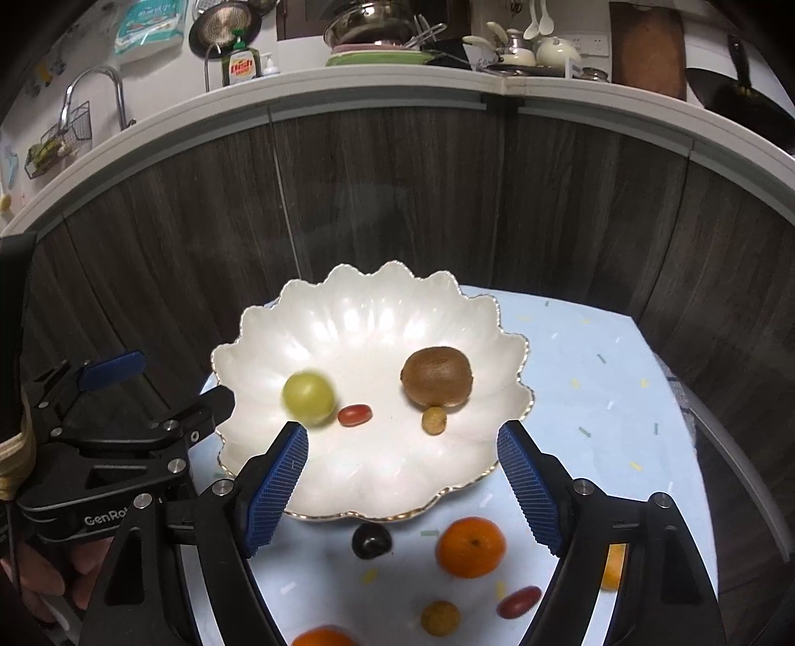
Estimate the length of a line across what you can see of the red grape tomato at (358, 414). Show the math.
Actual size ≈ 3.2 cm
Endpoints: (337, 419), (372, 412)
Size in the image = √((372 - 337)² + (419 - 412)²) = 36 px
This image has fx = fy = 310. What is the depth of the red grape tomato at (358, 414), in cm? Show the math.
Distance from the camera = focal length · actual size / size in the image = 310 · 3.2 / 36 = 27.6 cm
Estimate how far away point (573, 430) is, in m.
0.26
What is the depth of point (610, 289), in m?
0.42
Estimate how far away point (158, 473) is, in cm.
7.3
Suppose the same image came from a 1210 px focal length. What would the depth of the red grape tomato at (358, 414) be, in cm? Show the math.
Distance from the camera = focal length · actual size / size in the image = 1210 · 3.2 / 36 = 107.6 cm
